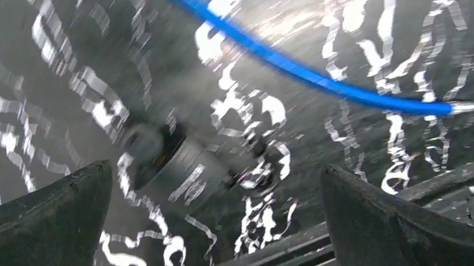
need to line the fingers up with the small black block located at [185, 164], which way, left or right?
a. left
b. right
a
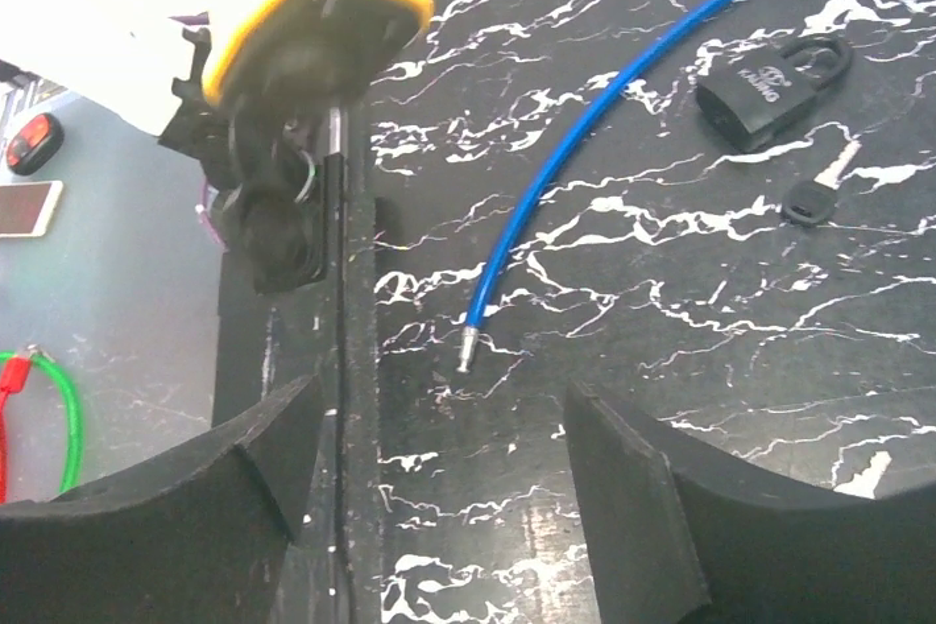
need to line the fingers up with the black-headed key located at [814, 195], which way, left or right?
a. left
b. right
b
